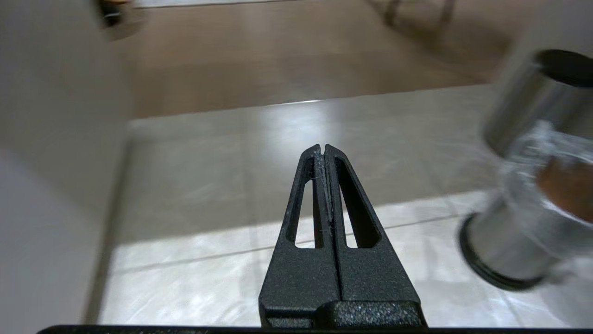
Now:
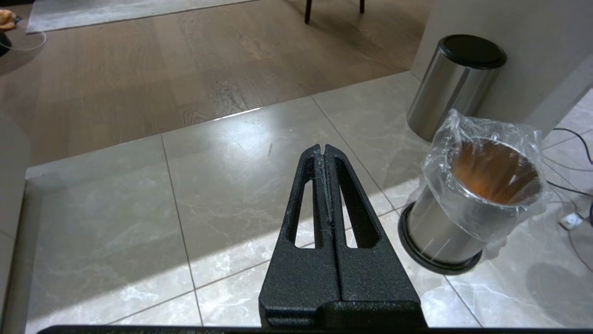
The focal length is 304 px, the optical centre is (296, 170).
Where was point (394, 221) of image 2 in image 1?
[453, 227]
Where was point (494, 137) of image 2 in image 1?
[586, 156]
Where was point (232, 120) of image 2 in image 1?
[305, 106]
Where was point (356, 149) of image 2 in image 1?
[423, 151]
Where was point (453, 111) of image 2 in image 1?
[544, 123]
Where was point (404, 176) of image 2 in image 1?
[469, 186]
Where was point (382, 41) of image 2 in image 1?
[463, 51]
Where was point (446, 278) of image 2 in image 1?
[503, 293]
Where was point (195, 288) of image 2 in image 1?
[255, 249]
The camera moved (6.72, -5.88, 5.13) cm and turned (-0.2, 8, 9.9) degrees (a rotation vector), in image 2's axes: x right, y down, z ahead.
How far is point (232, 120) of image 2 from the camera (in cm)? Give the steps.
Same point in image 1: (305, 106)
Lens distortion: small
Without the rotation = (305, 106) rotated by (0.2, -8, -9.9) degrees = (251, 107)
Parallax in x = 251 - 232 = 19 px
Pixels from centre = 251 - 296 = -45 px
Depth = (focal length * move right - pixels from centre * move ahead) / parallax = (304 * 6.72 - (-45) * 5.13) / 19 = (2042.88 - (-230.85)) / 19 = 2273.73 / 19 = 119.7 cm
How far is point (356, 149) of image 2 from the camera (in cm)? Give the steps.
Same point in image 1: (423, 151)
Lens distortion: small
Without the rotation = (423, 151) rotated by (0.2, -8, -9.9) degrees = (371, 134)
Parallax in x = 371 - 356 = 15 px
Pixels from centre = 371 - 296 = 75 px
Depth = (focal length * move right - pixels from centre * move ahead) / parallax = (304 * 6.72 - 75 * 5.13) / 15 = (2042.88 - 384.75) / 15 = 1658.13 / 15 = 110.5 cm
